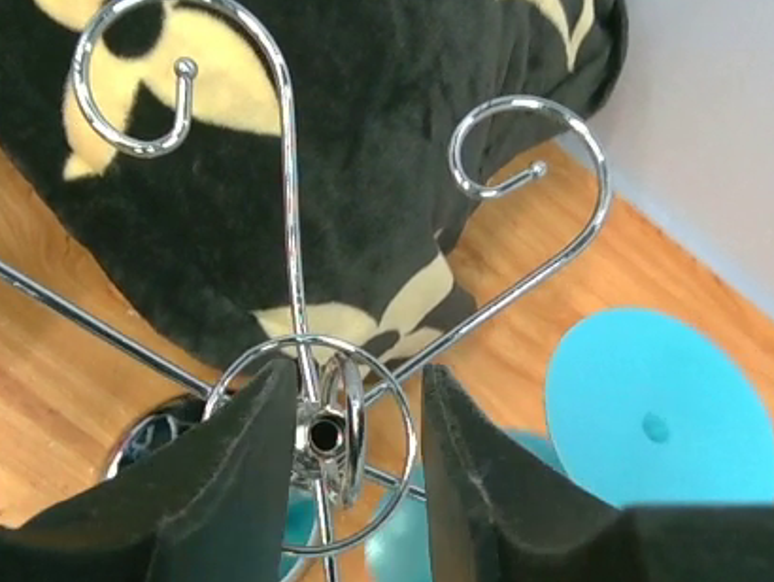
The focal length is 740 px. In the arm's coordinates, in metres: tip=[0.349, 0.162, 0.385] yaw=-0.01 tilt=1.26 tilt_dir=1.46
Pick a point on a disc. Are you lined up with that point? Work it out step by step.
Disc: pixel (656, 420)
Going straight down, the gripper lands at: (204, 512)
Error right in the image ≈ 0.099 m
Error up in the image ≈ 0.004 m
Image right, in the arm's axes = (cos(yaw), sin(yaw)) = (cos(-0.01), sin(-0.01)) = (1.000, -0.010)
Image up, in the arm's axes = (-sin(yaw), cos(yaw)) = (0.010, 1.000)
Move = error right * image right + error up * image up = 0.099 * (1.000, -0.010) + 0.004 * (0.010, 1.000) = (0.099, 0.003) m
Target = tip + move = (0.349, 0.162) + (0.099, 0.003) = (0.448, 0.165) m
Distance to move = sqrt(0.099^2 + 0.003^2) = 0.099 m
Lined up (within 0.02 m)? 0.099 >= 0.02, so no
